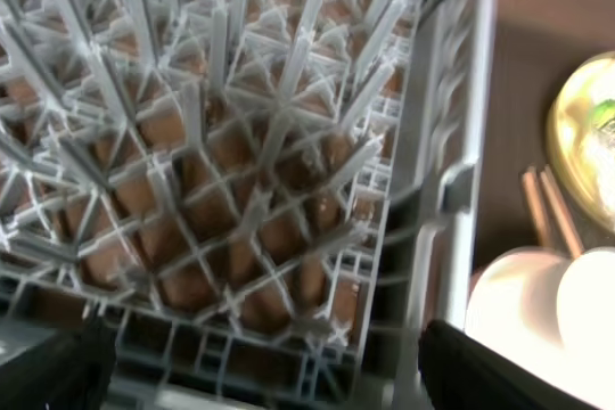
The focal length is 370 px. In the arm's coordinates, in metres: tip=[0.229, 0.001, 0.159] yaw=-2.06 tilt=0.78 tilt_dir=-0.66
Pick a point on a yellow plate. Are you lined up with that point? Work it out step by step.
Yellow plate: pixel (575, 170)
Spot straight below the gripper: (224, 327)
Offset right in the picture ≈ 0.295 m
Offset up in the picture ≈ 0.131 m
Picture right, in the arm's axes = (cos(yaw), sin(yaw)) = (cos(-2.06), sin(-2.06)) = (-0.470, -0.883)
Picture up, in the arm's axes = (-sin(yaw), cos(yaw)) = (0.883, -0.470)
Move = offset right × picture right + offset up × picture up = 0.295 × (-0.470, -0.883) + 0.131 × (0.883, -0.470) = (-0.023, -0.322) m
Target = tip + move = (0.229, 0.001) + (-0.023, -0.322) = (0.206, -0.321) m
Length of the move = √((-0.023)² + (-0.322)²) = 0.323 m
Lined up (within 0.02 m)? 0.323 ≥ 0.02, so no
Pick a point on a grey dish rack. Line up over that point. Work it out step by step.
Grey dish rack: pixel (215, 56)
Spot straight below the gripper: (224, 327)
Offset right in the picture ≈ -0.016 m
Offset up in the picture ≈ 0.179 m
Picture right, in the arm's axes = (cos(yaw), sin(yaw)) = (cos(-2.06), sin(-2.06)) = (-0.470, -0.883)
Picture up, in the arm's axes = (-sin(yaw), cos(yaw)) = (0.883, -0.470)
Move = offset right × picture right + offset up × picture up = -0.016 × (-0.470, -0.883) + 0.179 × (0.883, -0.470) = (0.166, -0.070) m
Target = tip + move = (0.229, 0.001) + (0.166, -0.070) = (0.395, -0.069) m
Length of the move = √(0.166² + (-0.070)²) = 0.180 m
Lined up already (within 0.02 m)? 0.180 ≥ 0.02, so no
